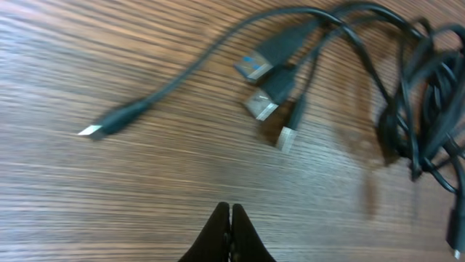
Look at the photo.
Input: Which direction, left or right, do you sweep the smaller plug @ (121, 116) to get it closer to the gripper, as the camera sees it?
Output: right
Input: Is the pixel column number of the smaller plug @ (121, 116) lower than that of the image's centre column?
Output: yes
